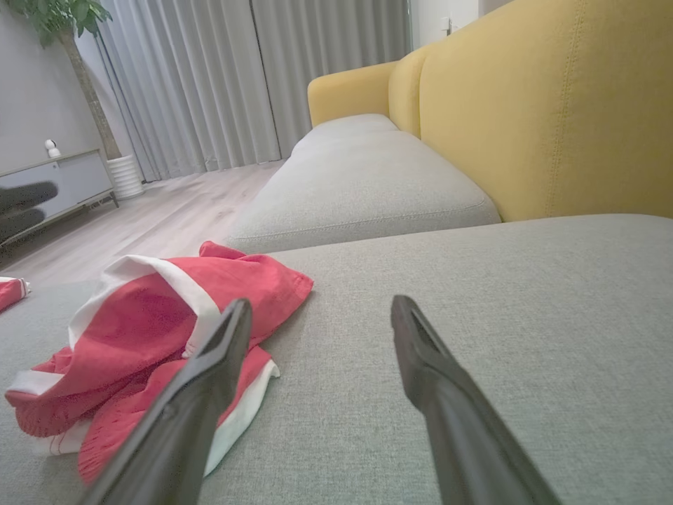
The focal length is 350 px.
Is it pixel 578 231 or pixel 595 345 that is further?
pixel 578 231

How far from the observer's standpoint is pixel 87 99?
120.30 inches

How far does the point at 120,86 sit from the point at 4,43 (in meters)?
1.23

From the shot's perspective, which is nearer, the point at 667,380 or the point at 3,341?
the point at 667,380

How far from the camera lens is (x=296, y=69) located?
356.0 centimetres

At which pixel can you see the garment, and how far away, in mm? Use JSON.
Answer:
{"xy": [147, 344], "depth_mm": 220}

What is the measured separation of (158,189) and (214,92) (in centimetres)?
115.8

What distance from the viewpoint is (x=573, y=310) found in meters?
0.27

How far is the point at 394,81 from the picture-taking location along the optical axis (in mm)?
2274

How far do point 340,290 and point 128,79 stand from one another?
426.0cm

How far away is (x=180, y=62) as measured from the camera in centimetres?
350.5

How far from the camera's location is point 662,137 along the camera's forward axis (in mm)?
519

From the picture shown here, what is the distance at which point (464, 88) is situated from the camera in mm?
924

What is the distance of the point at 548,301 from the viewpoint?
0.28 m

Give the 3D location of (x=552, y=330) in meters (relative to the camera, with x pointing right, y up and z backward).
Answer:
(0.156, -0.057, -0.253)

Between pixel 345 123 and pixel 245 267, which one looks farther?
pixel 345 123

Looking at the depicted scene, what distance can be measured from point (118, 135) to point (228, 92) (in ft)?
4.02

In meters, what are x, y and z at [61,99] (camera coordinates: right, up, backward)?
(-2.328, 1.297, -2.839)
